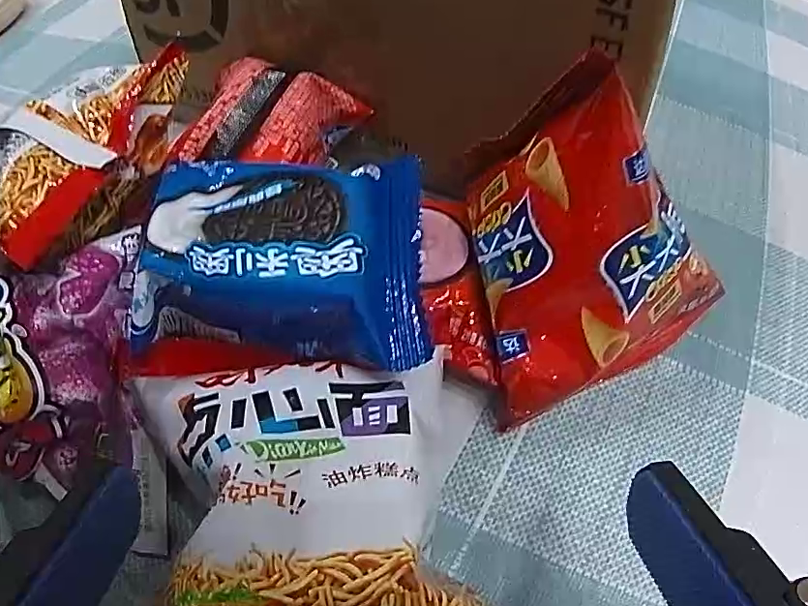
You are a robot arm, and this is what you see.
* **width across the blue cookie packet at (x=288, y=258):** 2.8 inches.
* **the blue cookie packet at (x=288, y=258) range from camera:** 5.5 inches.
